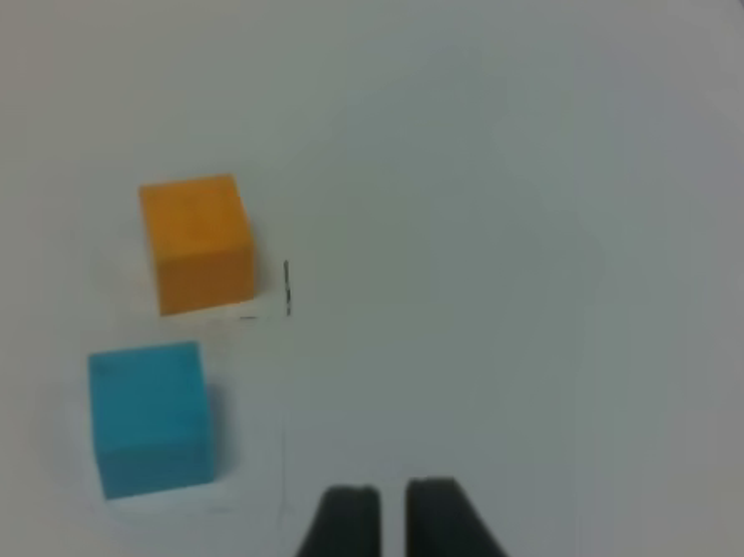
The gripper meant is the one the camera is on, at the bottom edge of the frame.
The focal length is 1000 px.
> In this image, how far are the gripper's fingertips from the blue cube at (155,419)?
250mm
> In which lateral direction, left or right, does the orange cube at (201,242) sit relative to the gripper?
Left
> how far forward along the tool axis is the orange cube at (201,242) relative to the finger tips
282mm
